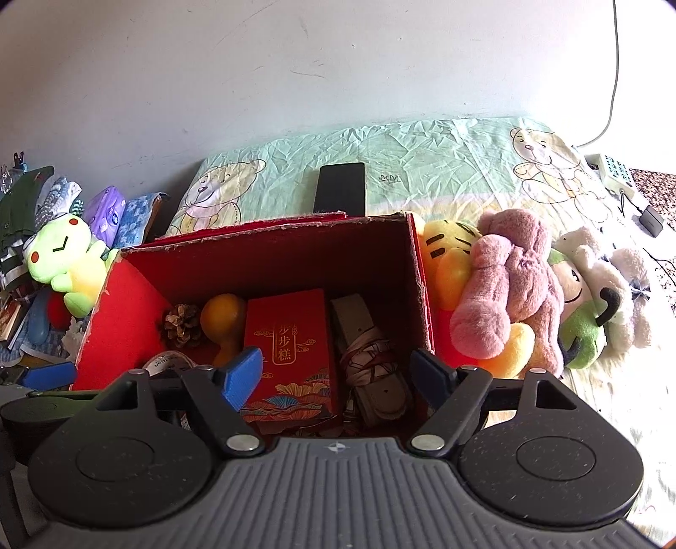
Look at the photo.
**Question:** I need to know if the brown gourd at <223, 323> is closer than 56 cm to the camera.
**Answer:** Yep

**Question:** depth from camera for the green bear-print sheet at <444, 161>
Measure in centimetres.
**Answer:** Maybe 48.0 cm.

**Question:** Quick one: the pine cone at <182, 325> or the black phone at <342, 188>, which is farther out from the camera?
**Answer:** The farther one is the black phone.

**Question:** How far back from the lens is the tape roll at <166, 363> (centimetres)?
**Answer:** Maybe 28.5 cm.

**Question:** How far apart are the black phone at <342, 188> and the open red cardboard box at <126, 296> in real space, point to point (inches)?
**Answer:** I get 12.9 in.

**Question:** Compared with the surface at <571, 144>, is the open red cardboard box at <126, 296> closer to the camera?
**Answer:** Yep

